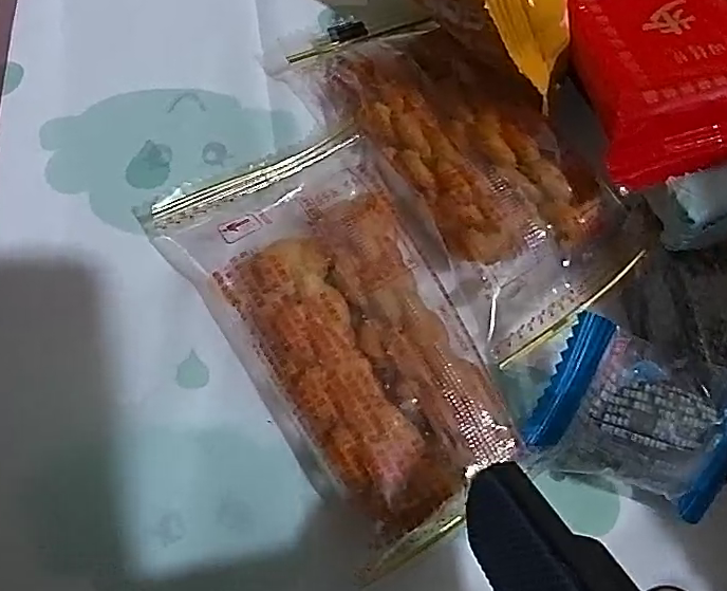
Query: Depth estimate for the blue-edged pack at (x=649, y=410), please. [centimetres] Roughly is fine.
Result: The blue-edged pack at (x=649, y=410) is at a depth of 13cm.
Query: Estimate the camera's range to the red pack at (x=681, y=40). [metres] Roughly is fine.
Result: From where the picture was taken, the red pack at (x=681, y=40) is about 0.14m away.
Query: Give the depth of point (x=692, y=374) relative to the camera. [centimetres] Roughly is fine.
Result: From the viewpoint of this photo, point (x=692, y=374) is 14cm away.
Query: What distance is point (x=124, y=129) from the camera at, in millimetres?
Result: Looking through the camera, point (x=124, y=129) is about 160mm away.
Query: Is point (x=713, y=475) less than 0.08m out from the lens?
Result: Nope
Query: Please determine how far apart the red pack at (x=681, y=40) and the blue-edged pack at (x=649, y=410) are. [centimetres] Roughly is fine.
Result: The distance from the red pack at (x=681, y=40) to the blue-edged pack at (x=649, y=410) is 9cm.
